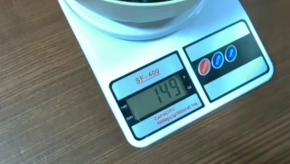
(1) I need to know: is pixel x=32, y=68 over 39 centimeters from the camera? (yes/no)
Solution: no
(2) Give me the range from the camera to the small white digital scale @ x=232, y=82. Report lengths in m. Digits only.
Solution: 0.262
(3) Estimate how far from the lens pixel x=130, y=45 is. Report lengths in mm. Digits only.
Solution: 257
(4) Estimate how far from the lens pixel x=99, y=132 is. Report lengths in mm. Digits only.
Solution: 262
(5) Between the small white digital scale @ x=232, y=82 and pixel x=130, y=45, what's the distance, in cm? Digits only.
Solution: 9.7
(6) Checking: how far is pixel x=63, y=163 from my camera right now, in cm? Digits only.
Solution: 25.4
